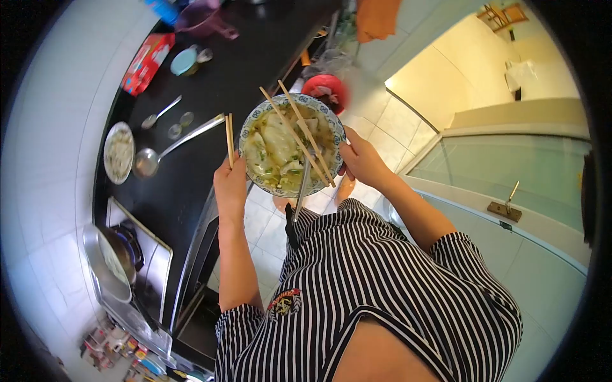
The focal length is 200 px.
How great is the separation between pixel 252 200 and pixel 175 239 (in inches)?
31.15

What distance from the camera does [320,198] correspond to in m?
1.326

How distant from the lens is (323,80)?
96.8cm

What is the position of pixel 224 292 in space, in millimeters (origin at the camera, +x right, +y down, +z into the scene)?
(-138, 180, 317)

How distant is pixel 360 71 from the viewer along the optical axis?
0.954 meters

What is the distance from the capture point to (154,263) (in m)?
0.563

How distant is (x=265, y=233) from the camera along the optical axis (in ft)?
4.479

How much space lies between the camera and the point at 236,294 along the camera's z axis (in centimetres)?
31.3

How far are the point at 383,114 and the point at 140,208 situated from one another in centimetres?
144.8

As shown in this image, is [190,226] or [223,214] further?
[190,226]

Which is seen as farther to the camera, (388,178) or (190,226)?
(190,226)

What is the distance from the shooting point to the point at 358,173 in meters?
0.338

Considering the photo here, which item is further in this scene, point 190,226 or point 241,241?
point 190,226

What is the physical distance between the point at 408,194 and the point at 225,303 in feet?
1.296

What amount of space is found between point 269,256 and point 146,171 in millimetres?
1101

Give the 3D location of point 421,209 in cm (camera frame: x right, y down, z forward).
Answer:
(22.5, 2.3, 30.6)

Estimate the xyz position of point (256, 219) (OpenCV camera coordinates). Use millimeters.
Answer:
(-290, 158, 1344)

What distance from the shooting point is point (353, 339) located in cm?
15.5

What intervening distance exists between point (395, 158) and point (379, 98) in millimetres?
437

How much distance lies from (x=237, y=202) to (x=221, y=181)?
0.156 ft

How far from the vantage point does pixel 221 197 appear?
317 mm
